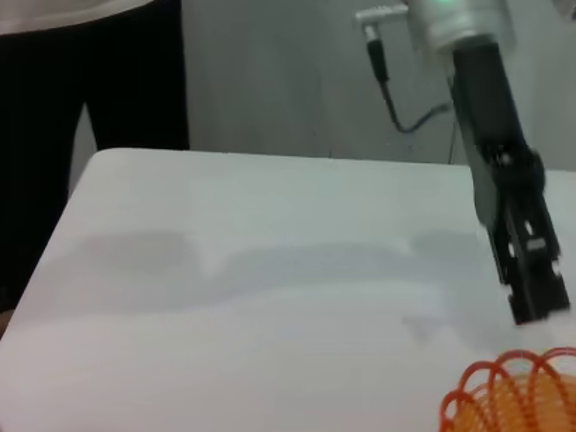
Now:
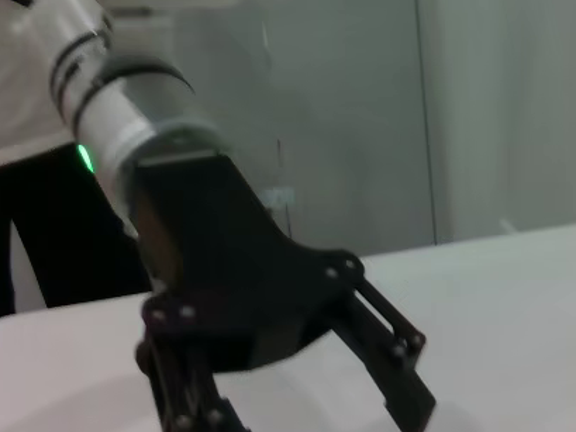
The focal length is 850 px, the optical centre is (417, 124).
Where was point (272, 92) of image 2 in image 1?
[326, 13]
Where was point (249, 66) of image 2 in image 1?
out of view
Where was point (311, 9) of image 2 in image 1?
out of view
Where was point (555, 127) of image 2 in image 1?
out of view
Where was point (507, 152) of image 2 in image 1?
[533, 108]
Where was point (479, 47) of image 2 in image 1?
[528, 8]
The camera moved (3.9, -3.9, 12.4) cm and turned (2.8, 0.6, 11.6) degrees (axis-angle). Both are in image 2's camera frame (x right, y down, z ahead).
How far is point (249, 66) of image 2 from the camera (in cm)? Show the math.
Match in image 1: out of view, so can't triangulate
Estimated depth ≈ 168.3 cm
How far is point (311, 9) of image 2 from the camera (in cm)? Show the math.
Match in image 1: out of view, so can't triangulate
Estimated depth ≈ 167.6 cm
